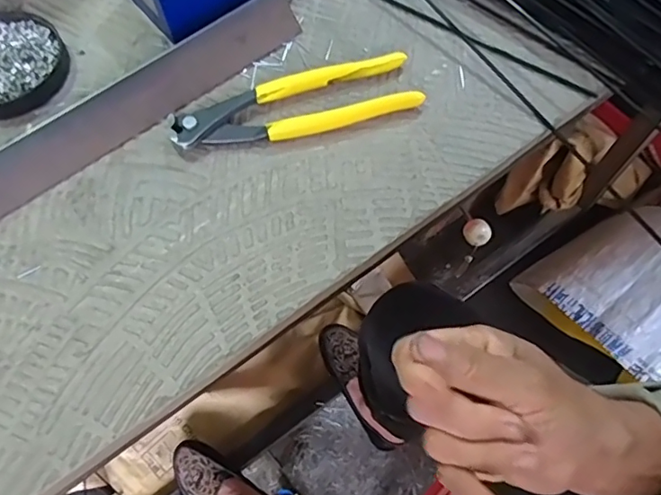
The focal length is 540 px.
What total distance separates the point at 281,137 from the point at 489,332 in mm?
178

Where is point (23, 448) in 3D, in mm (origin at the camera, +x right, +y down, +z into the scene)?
(-161, 105, 274)

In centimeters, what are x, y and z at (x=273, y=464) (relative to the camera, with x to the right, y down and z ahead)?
(-10.8, 41.3, 101.8)

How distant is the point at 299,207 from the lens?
333 mm

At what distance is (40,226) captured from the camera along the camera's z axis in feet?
1.08

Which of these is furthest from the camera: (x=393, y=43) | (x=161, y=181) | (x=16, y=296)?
(x=393, y=43)

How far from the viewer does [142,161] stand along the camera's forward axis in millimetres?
350

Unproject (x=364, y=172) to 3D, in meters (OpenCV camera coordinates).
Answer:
(0.022, -0.048, 0.345)

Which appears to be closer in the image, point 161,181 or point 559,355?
point 161,181

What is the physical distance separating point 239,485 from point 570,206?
2.589 feet

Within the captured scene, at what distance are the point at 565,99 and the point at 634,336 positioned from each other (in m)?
0.70

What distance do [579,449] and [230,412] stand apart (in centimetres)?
75.9

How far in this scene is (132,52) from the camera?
1.287ft

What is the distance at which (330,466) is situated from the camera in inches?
40.23

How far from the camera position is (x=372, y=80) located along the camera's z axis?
37.8 centimetres

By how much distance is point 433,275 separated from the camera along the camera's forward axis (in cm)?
118.1

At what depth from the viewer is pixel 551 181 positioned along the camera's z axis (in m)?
1.06

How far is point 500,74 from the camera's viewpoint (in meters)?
0.37

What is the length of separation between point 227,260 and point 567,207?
0.92 m

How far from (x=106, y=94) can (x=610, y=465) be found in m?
0.36

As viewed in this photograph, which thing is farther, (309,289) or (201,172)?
(201,172)

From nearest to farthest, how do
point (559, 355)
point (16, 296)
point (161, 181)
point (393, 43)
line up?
point (16, 296)
point (161, 181)
point (393, 43)
point (559, 355)

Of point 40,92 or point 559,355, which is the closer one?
point 40,92
